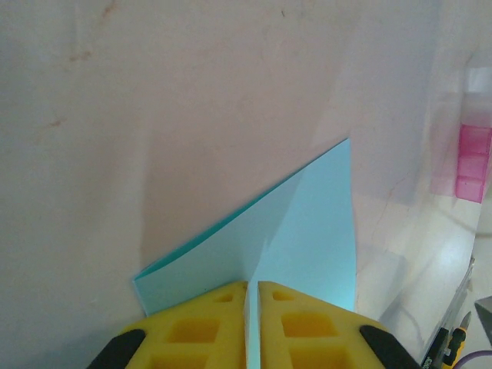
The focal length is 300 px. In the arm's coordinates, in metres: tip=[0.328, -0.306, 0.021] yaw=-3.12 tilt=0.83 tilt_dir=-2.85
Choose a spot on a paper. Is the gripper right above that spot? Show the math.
Paper: at (290, 238)
Spot straight below the gripper: (243, 292)
Offset right in the image ≈ 0.024 m
Offset up in the image ≈ 0.010 m
Image right, in the arm's axes = (cos(yaw), sin(yaw)) = (cos(-3.12), sin(-3.12)) = (-1.000, -0.022)
Image up, in the arm's axes = (-sin(yaw), cos(yaw)) = (0.022, -1.000)
Move = offset right × image right + offset up × image up = 0.024 × (-1.000, -0.022) + 0.010 × (0.022, -1.000) = (-0.024, -0.011) m
Target = tip + move = (0.328, -0.306) + (-0.024, -0.011) = (0.304, -0.317) m
Distance to move = √((-0.024)² + (-0.011)²) = 0.026 m
Lined up (within 0.02 m)? 0.026 ≥ 0.02, so no
